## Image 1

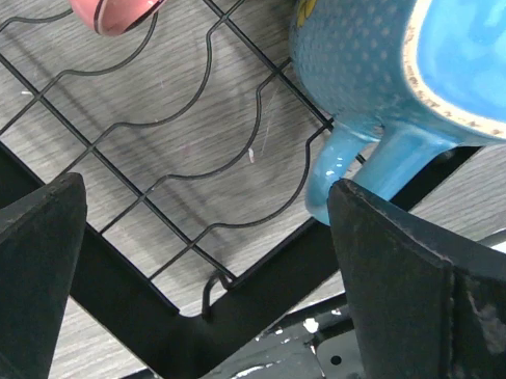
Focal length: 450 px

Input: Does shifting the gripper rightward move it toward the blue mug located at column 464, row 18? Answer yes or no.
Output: Yes.
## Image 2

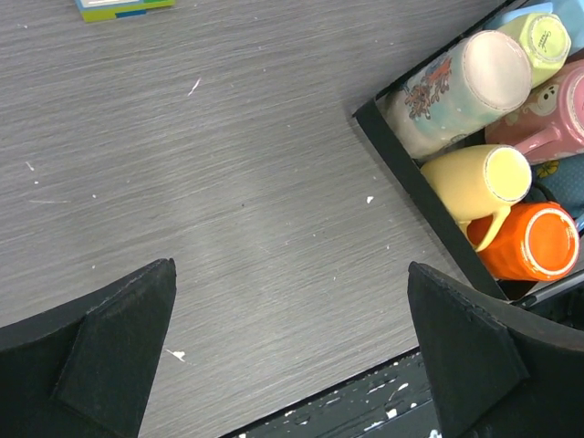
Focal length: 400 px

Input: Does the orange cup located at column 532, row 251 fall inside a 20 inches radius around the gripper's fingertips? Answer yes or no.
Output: Yes.
